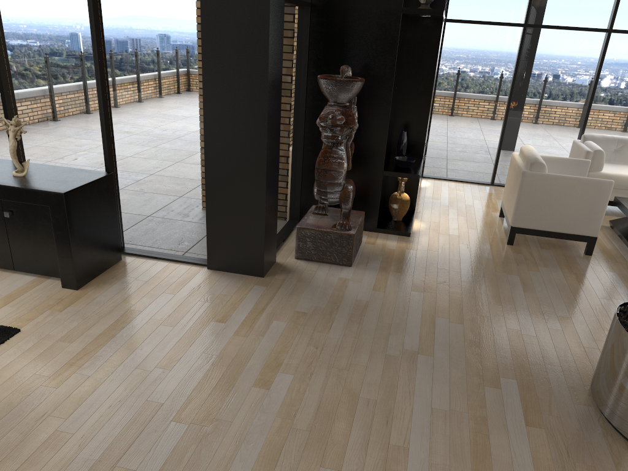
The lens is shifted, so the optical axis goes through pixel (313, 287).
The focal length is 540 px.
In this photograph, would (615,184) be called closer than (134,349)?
No

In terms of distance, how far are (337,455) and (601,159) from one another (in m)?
5.45

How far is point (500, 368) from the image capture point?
340 centimetres

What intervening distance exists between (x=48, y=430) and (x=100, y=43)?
2.85m

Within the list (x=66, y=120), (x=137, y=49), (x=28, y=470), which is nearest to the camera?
(x=28, y=470)

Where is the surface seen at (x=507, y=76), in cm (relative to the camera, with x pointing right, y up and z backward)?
(252, 274, -704)

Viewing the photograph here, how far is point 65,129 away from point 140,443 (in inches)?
114

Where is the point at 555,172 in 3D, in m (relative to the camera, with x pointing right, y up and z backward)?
(2.65, 1.27, -5.94)

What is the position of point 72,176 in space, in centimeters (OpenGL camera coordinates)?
(-181, 83, -406)

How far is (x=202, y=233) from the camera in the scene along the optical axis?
14.7 feet

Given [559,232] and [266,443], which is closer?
[266,443]

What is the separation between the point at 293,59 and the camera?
472 centimetres

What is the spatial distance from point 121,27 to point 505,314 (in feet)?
11.6

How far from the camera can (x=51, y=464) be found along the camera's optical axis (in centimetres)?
246

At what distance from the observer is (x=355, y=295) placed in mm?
4202

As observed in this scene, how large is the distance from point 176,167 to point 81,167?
850mm

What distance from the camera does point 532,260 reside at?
16.7 ft

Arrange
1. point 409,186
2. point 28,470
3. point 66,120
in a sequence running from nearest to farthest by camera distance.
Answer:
point 28,470 → point 66,120 → point 409,186

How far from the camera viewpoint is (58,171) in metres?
4.16

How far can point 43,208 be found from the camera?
3867 millimetres

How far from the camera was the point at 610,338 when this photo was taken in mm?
3010

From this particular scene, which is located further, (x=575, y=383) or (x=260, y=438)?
(x=575, y=383)

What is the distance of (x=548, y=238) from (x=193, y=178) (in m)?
3.72
